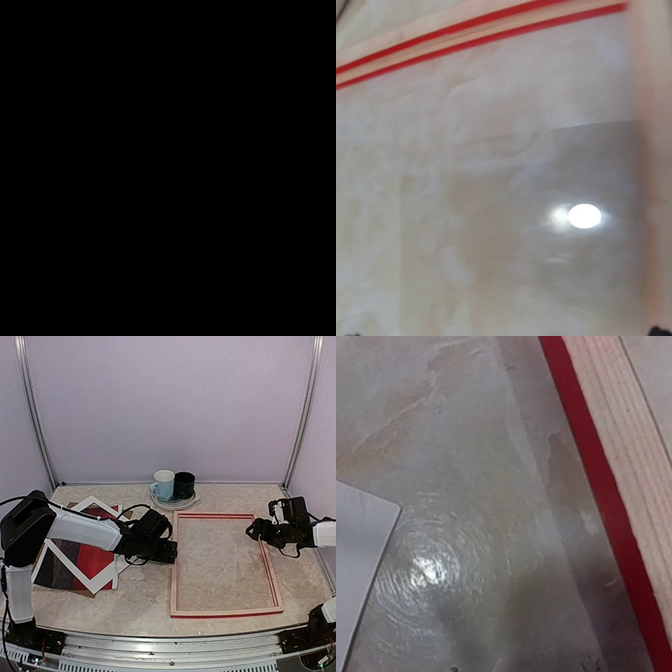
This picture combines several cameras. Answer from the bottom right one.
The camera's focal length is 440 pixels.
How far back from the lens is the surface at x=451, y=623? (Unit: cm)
11.0cm.
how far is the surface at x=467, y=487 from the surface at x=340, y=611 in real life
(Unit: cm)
approx 4.7cm
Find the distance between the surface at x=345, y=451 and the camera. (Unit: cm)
Somewhere near 12.0cm.
